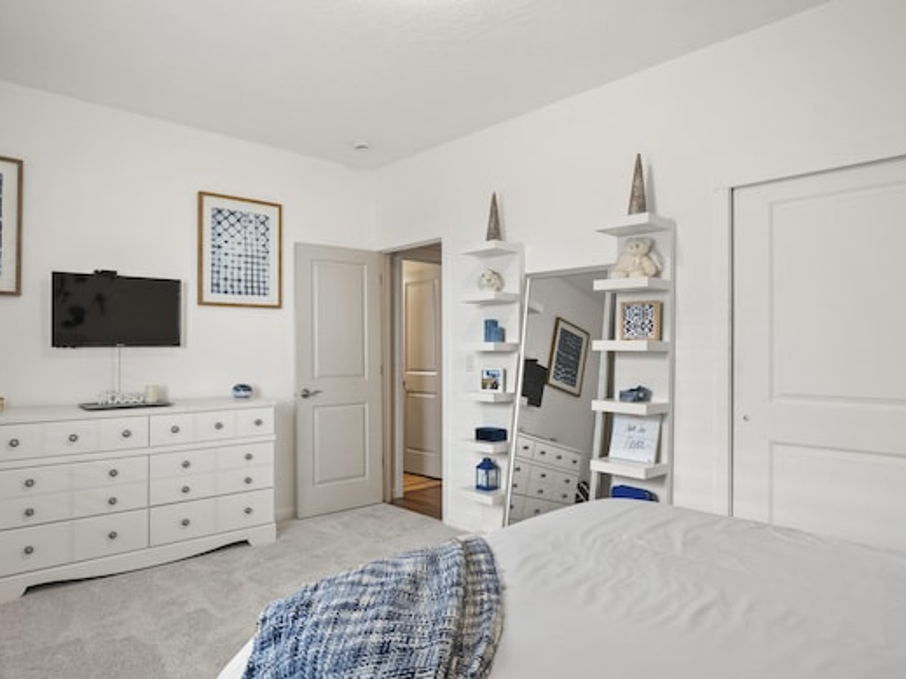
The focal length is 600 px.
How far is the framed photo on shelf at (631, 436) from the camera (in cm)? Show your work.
Endpoints: (610, 439), (660, 439)
Actual span ≈ 26.2 cm
Span in pixels = 660 - 610 = 50 px
Depth = focal length × actual span / span in pixels = 600 × 26.2 / 50 = 314.4 cm
